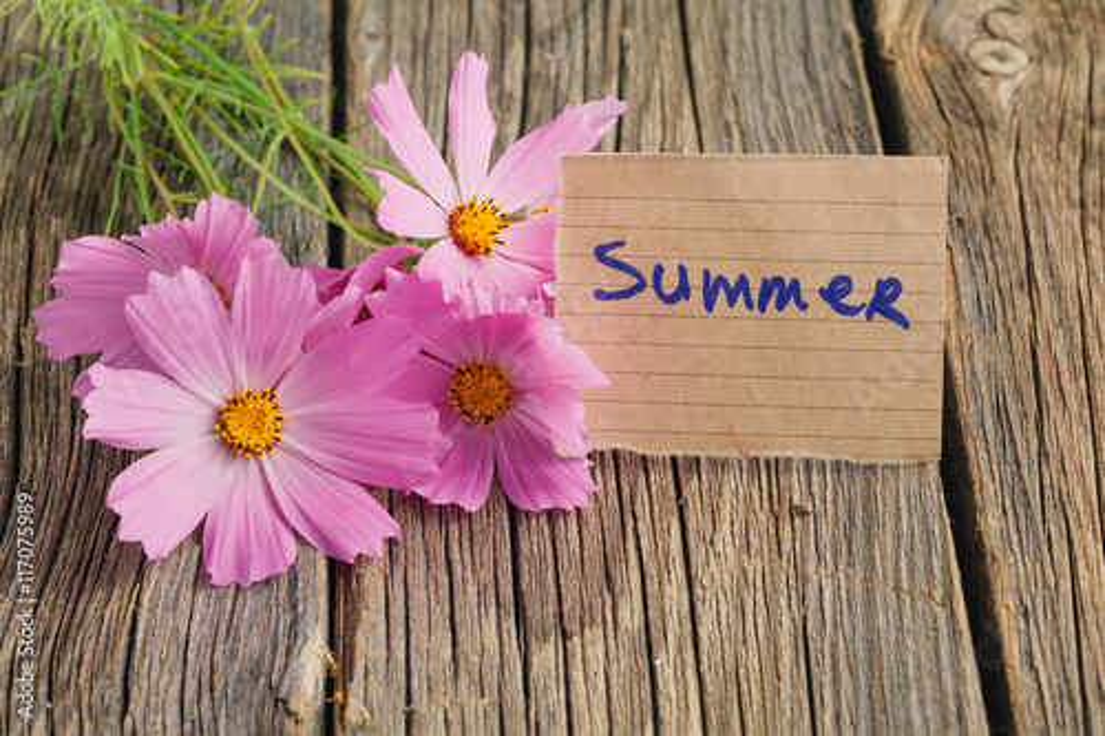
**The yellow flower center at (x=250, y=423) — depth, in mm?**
343 mm

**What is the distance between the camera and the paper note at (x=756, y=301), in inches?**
14.7 in

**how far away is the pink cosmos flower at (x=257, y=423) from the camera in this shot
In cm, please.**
34.4 cm

